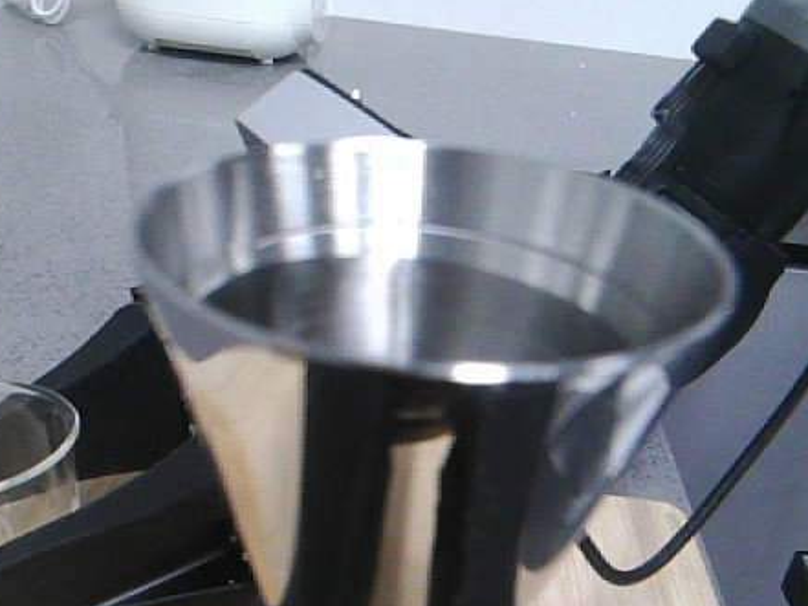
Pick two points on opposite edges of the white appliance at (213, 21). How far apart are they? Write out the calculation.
Physical span ≈ 19.8 cm
Opposite edges: (123, 21), (317, 21)
Apparent span = 317 - 123 = 194 px
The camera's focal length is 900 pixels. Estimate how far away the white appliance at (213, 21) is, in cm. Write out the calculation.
Distance = focal length × physical span / apparent span = 900 × 19.8 / 194 = 91.9 cm
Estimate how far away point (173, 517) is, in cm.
21.5
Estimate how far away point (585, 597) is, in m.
0.285
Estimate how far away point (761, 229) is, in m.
0.284
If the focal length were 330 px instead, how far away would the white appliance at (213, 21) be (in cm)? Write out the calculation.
Distance = focal length × physical span / apparent span = 330 × 19.8 / 194 = 33.7 cm
